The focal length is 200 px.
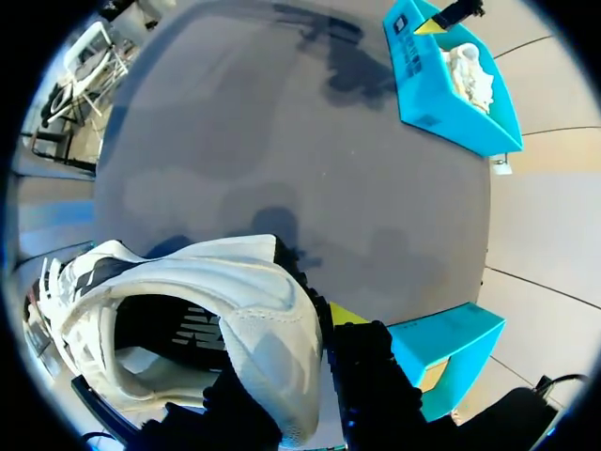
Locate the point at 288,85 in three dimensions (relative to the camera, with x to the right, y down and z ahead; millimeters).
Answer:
(-43, -250, 269)

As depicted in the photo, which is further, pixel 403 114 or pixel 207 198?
pixel 403 114

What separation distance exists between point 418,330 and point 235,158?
458 millimetres

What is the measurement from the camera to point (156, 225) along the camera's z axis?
0.258m

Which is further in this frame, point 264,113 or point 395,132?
point 395,132

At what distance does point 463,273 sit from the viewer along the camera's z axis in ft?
1.252

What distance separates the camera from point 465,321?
1.030ft

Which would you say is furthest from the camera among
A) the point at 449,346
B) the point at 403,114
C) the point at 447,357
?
the point at 403,114

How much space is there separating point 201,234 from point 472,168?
0.601 meters

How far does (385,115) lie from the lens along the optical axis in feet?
0.997

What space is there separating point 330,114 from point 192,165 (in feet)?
0.784

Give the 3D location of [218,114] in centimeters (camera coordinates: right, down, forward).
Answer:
(-15.7, -19.2, 25.6)

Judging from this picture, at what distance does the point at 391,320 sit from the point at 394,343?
0.168 ft

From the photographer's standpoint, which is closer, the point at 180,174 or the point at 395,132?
the point at 180,174

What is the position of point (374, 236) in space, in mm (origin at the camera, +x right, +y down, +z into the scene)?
(102, 9, 324)

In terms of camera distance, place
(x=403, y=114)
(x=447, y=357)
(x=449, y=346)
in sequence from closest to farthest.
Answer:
1. (x=447, y=357)
2. (x=449, y=346)
3. (x=403, y=114)

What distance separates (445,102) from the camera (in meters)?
0.204

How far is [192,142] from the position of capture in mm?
254

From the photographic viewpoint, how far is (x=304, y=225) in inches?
11.90

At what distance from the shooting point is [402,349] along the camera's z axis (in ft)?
0.943

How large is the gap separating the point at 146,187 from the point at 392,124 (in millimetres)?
458

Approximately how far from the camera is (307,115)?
282 mm

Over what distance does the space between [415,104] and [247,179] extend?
1.027 ft
